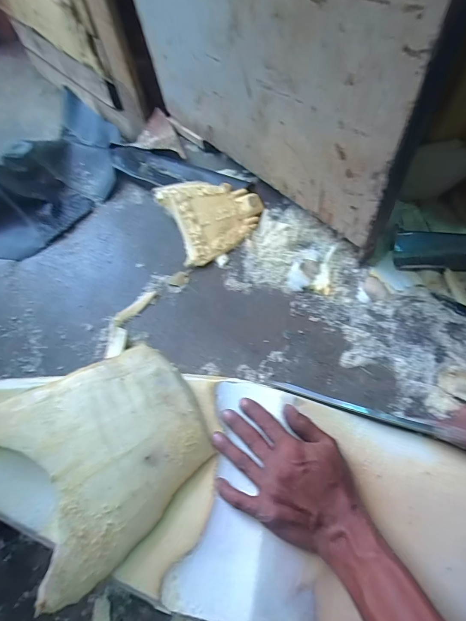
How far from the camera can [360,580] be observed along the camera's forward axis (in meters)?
0.26

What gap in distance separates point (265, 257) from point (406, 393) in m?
0.35

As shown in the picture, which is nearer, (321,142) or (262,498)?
(262,498)

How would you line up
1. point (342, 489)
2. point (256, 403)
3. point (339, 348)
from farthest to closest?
point (339, 348), point (256, 403), point (342, 489)

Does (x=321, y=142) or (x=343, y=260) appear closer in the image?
(x=321, y=142)

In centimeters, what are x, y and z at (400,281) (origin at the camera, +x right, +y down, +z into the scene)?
(30.5, -5.1, 58.9)

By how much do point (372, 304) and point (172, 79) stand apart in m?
0.62

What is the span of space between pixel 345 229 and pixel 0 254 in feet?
2.26

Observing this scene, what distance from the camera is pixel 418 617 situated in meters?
0.22

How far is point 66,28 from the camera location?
0.82m

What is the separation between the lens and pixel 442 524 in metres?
0.33

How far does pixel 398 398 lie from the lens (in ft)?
1.65

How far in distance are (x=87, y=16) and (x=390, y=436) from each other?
3.335 ft

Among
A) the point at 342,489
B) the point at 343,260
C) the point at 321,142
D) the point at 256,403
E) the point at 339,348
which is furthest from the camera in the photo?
the point at 343,260

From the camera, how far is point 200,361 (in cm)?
55.9

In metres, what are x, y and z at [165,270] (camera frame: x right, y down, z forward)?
(-0.131, -0.077, 0.650)

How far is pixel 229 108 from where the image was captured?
24.45 inches

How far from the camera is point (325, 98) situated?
44.3cm

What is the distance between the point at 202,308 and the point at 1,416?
339mm

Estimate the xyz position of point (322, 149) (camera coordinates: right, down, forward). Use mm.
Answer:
(137, -243, 505)

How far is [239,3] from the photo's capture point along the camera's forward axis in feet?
1.50

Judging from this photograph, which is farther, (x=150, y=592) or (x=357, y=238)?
(x=357, y=238)

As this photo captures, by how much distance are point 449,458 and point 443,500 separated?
0.04 m
